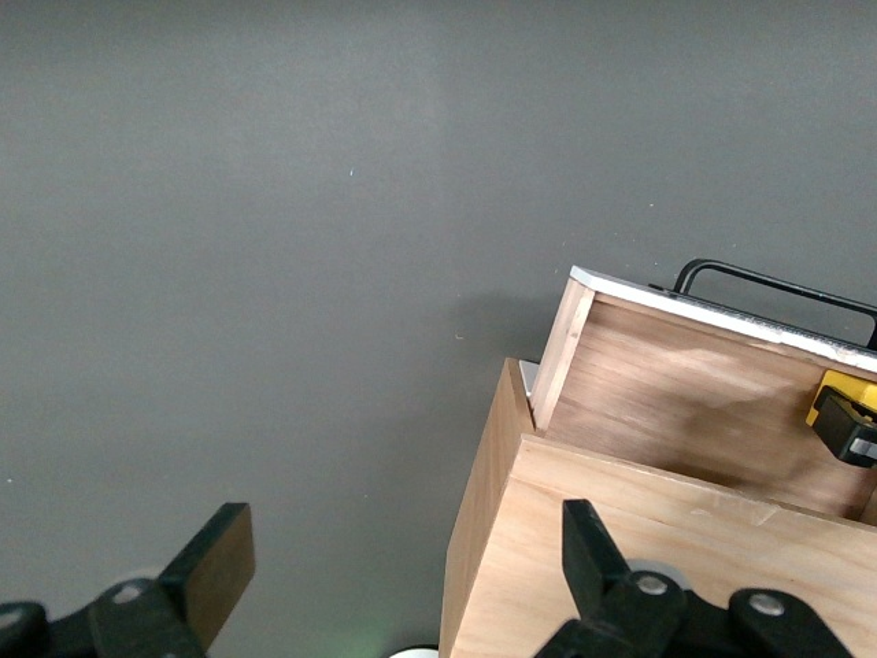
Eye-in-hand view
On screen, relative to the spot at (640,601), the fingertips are higher.
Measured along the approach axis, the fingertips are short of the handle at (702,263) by 24.2 centimeters.
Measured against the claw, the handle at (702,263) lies right.
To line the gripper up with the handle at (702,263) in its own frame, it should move 20.5 centimeters to the right and 9.5 centimeters up.
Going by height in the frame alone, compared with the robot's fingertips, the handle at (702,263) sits higher.
